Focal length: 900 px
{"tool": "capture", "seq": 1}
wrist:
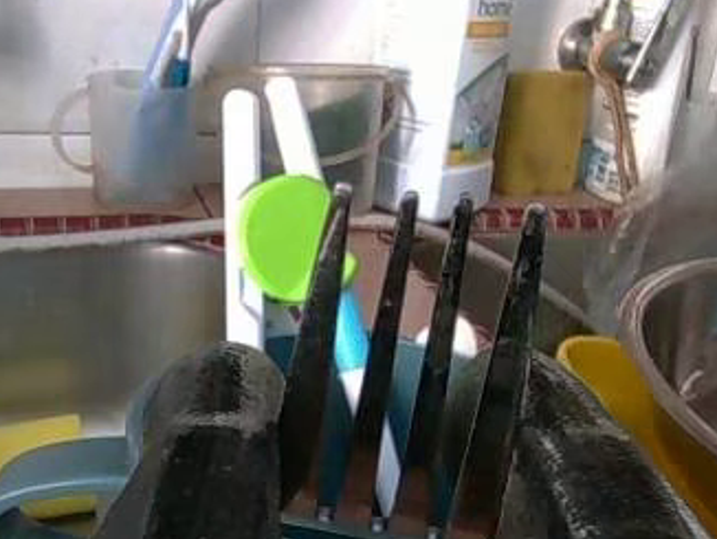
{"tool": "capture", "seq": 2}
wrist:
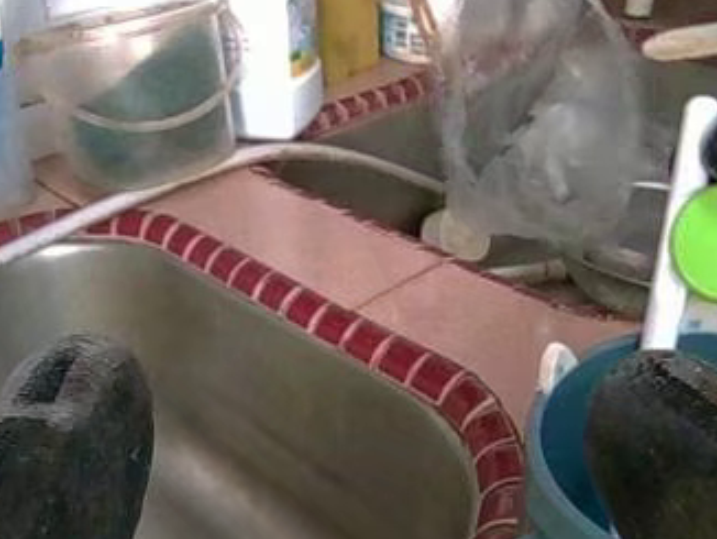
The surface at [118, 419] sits 0.090 meters from the camera.
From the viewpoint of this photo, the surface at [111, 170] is 0.473 meters away.
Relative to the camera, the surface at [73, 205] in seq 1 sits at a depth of 0.553 meters.
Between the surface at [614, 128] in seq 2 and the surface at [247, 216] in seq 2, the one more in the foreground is the surface at [247, 216] in seq 2.
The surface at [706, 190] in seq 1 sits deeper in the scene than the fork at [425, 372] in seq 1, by 0.600 meters.
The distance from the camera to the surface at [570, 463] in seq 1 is 0.074 meters.
